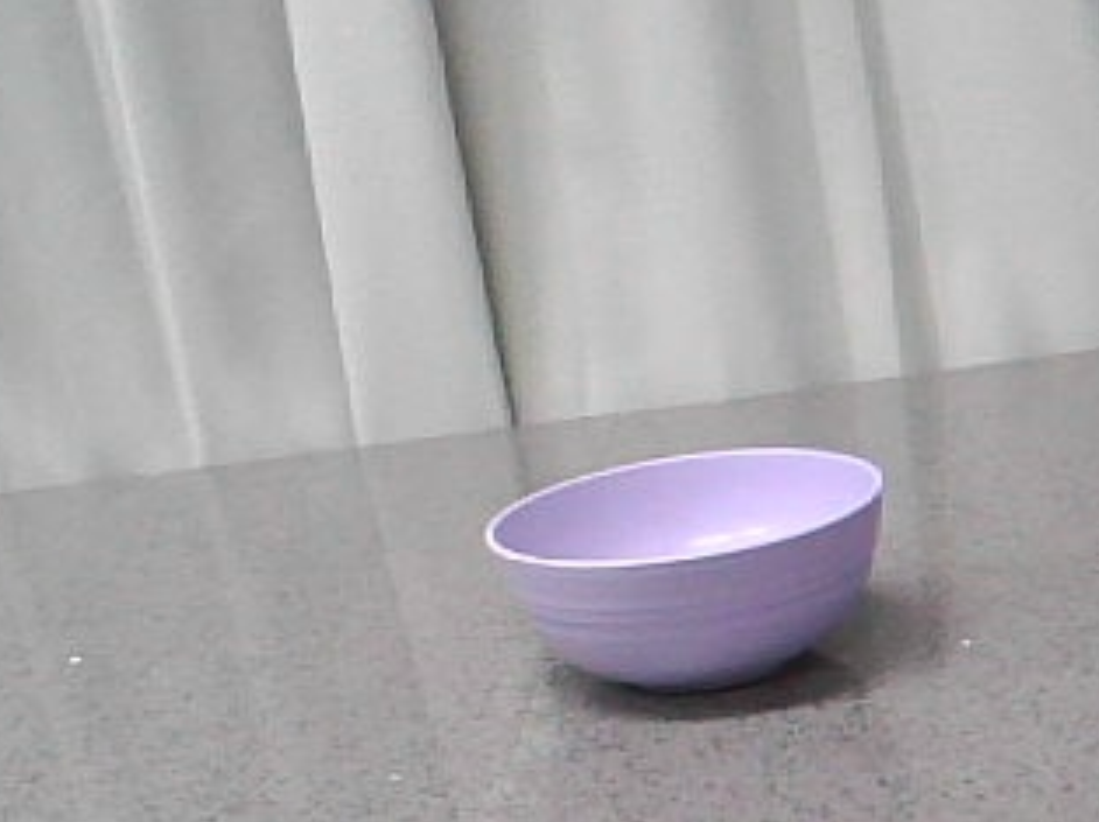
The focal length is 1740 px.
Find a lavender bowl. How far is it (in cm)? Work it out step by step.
Position in the image: (698, 571)
Opposite edges: (505, 568), (869, 568)
Span in pixels = 869 - 505 = 364 px
Actual span ~ 11.5 cm
Depth = focal length * actual span / span in pixels = 1740 * 11.5 / 364 = 55.0 cm
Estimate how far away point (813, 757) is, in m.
0.507
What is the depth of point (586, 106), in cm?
100.7
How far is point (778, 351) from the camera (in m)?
1.036
